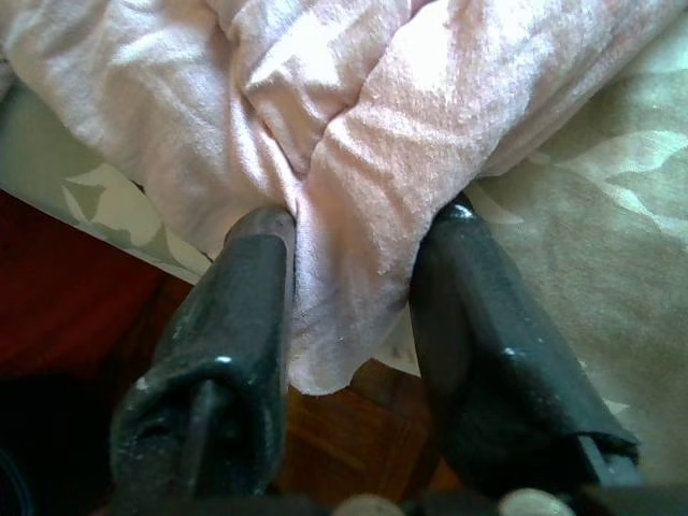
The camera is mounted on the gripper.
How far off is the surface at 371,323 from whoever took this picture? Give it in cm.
8.9
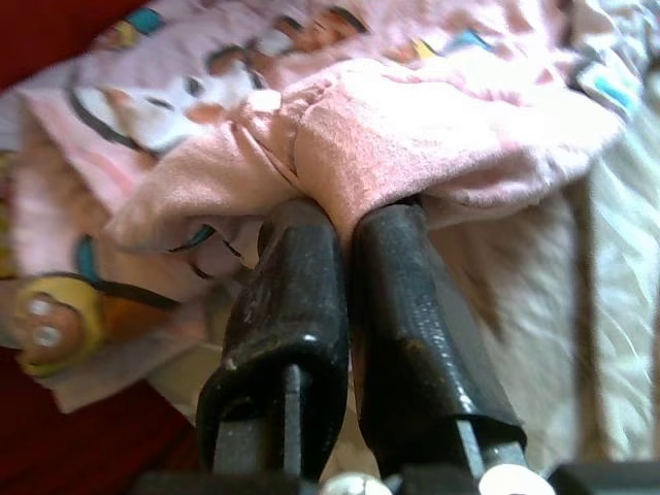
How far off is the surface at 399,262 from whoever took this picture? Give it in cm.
6.0
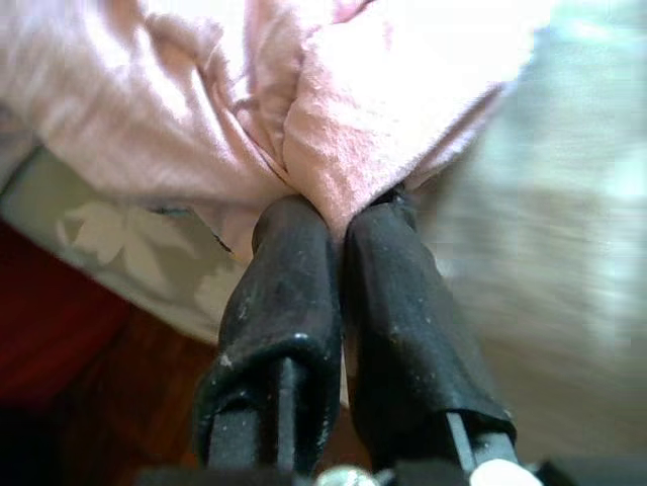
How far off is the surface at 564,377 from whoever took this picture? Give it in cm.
10.8
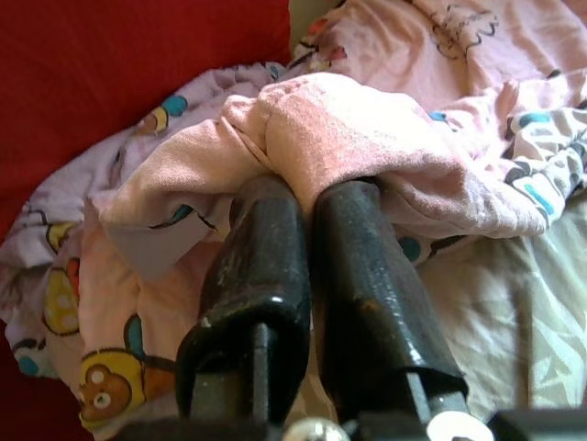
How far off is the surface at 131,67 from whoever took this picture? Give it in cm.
43.7
